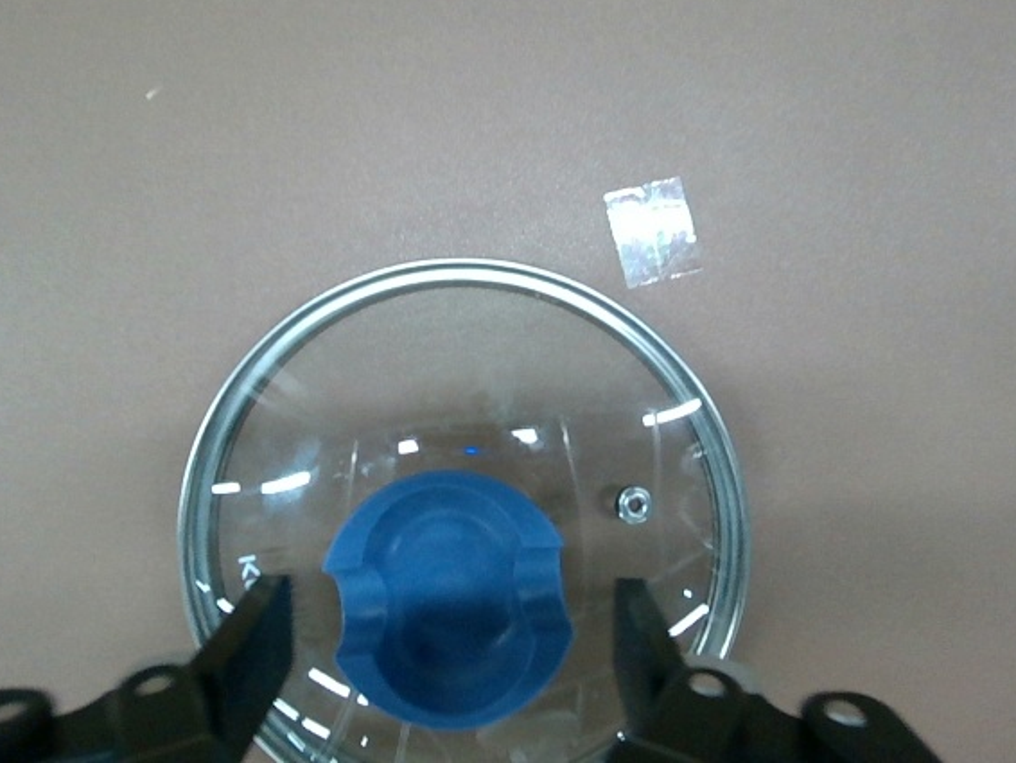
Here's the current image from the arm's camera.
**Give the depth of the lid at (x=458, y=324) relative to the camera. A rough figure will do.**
21 cm

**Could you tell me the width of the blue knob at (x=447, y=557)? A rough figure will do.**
5 cm

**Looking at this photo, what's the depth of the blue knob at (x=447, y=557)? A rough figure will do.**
16 cm

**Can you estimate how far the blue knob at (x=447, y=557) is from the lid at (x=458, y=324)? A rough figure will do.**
7 cm

